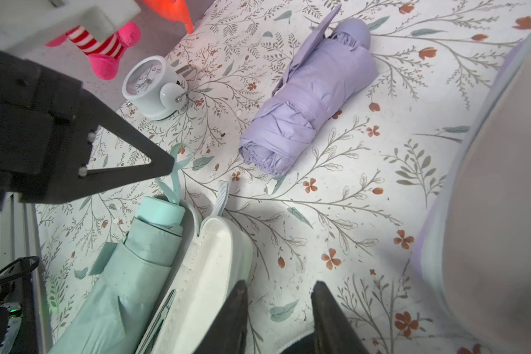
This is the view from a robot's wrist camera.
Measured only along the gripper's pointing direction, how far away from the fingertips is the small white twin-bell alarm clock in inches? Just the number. 9.9
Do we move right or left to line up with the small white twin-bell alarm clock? left
